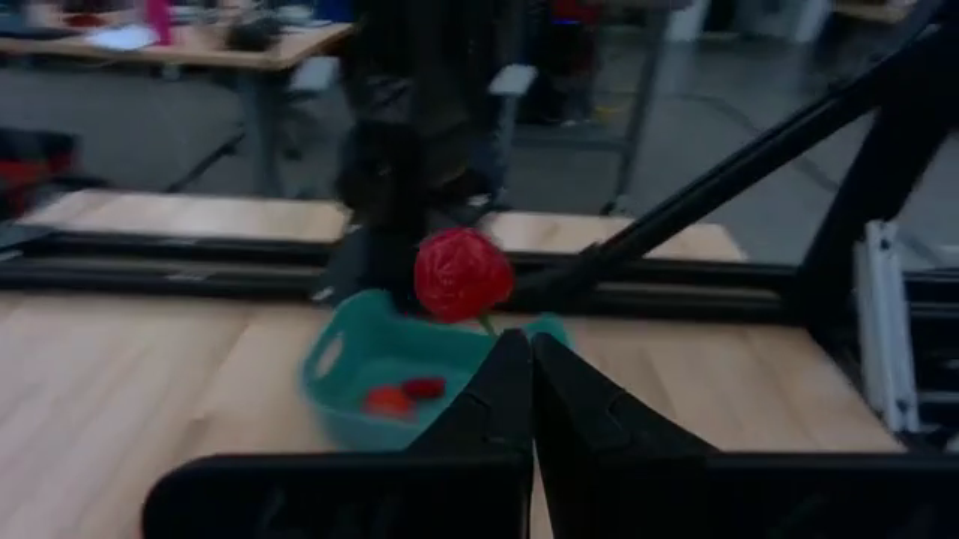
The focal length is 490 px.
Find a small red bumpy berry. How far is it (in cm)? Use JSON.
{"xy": [421, 388], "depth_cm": 33.3}
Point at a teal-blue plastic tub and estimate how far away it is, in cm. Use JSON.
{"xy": [378, 349], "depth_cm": 35.3}
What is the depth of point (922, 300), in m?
0.445
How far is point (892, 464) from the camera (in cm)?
3.5
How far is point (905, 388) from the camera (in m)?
0.345
